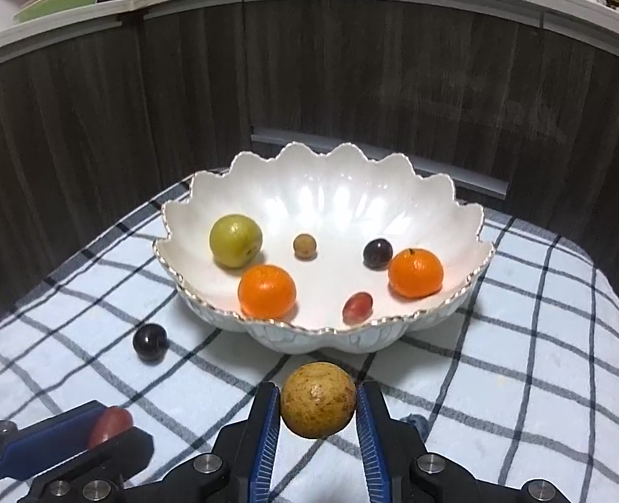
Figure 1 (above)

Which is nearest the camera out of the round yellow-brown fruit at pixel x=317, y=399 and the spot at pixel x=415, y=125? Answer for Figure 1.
round yellow-brown fruit at pixel x=317, y=399
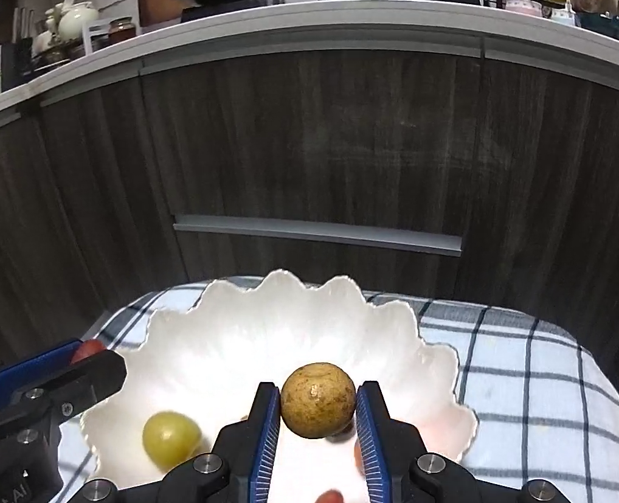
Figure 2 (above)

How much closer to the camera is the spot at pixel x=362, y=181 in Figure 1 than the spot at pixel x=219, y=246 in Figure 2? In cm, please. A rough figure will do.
36
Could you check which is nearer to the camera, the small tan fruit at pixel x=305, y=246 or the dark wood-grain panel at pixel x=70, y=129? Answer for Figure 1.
small tan fruit
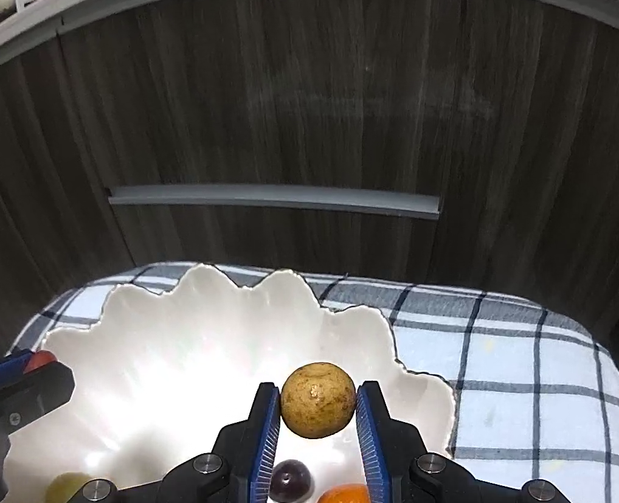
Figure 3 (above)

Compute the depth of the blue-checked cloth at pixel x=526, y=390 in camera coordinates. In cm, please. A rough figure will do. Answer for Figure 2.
29
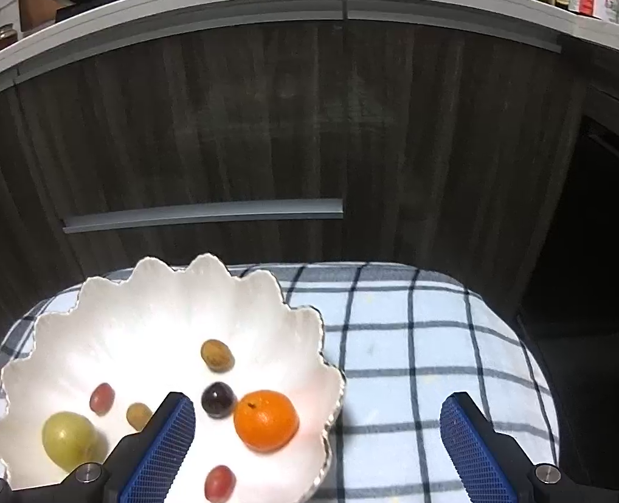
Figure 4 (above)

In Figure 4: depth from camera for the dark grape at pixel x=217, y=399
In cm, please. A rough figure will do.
27
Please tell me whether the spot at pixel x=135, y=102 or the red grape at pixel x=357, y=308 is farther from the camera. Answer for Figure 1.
spot at pixel x=135, y=102
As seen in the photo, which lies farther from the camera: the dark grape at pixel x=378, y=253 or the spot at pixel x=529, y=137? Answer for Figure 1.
spot at pixel x=529, y=137
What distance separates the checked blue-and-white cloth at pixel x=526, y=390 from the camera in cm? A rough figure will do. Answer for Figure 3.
23
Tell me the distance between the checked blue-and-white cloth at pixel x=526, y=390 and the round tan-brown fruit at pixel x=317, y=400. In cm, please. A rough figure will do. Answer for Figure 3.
21
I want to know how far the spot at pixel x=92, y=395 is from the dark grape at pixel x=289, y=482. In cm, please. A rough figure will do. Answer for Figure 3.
15
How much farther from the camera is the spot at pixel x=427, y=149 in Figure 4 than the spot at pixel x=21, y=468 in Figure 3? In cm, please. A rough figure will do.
43
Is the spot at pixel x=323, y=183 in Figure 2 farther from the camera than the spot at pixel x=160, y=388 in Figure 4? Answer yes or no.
Yes.
